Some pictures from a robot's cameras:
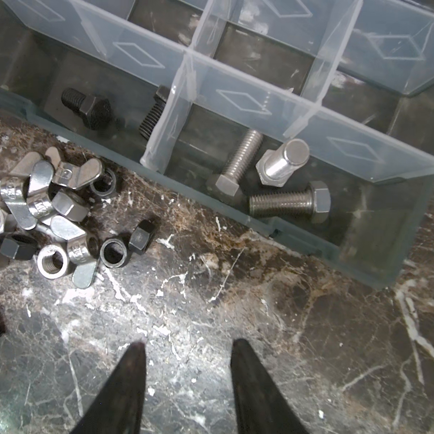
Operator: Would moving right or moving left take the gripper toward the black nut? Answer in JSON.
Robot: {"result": "left"}
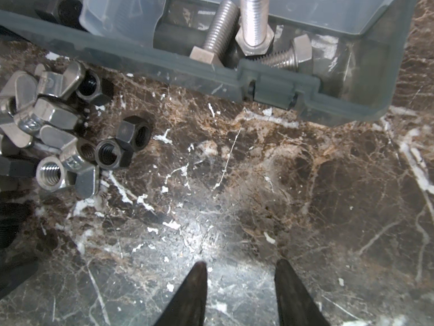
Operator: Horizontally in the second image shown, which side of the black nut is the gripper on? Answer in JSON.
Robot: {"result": "right"}
